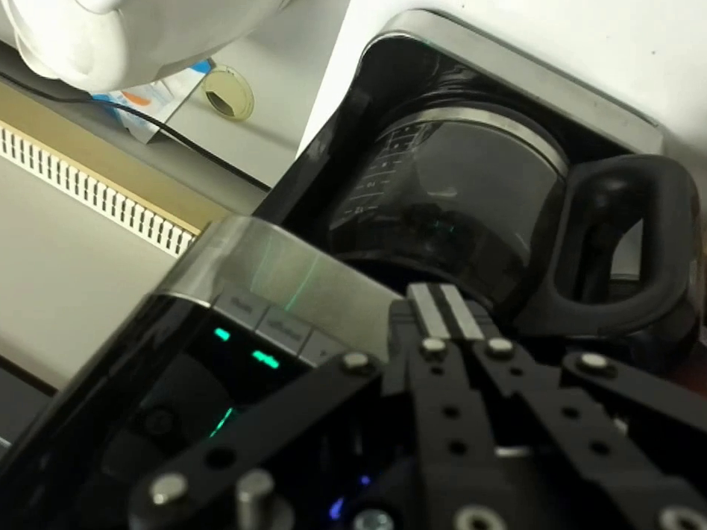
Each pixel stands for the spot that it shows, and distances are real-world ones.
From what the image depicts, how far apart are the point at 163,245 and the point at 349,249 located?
1.431 feet

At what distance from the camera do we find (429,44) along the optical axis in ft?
1.102

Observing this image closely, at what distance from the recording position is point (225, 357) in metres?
0.175

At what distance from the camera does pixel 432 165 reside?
0.298m

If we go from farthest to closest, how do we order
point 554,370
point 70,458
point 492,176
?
point 492,176, point 70,458, point 554,370

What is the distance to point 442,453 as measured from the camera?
0.087 meters

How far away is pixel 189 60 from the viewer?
442mm

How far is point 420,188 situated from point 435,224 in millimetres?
25

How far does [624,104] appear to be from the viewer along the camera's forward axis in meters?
0.356

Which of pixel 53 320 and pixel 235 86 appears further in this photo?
pixel 235 86

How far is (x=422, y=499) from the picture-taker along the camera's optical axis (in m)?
0.081

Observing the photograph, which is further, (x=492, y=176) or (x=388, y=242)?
(x=492, y=176)

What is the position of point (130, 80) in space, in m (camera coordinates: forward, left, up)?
(0.400, 0.166, 0.137)

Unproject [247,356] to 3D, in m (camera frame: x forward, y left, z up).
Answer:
(0.176, 0.034, -0.030)

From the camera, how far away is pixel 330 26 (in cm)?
56.6

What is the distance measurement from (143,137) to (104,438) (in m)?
0.662

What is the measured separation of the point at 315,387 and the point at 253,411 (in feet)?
0.046

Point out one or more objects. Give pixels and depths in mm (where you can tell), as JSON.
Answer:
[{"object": "coffee maker", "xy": [318, 287], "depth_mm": 197}, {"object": "dark glass carafe", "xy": [451, 198]}]
